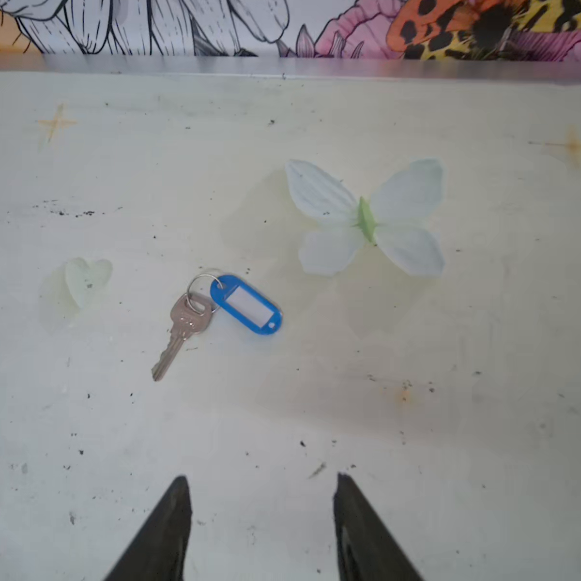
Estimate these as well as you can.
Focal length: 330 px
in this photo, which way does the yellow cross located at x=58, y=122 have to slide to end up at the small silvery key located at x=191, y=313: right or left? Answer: right
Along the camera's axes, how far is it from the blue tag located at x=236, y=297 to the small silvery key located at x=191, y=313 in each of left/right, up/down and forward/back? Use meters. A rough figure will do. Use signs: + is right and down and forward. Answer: -0.03, 0.01, 0.00
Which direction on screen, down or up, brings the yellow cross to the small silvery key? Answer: down
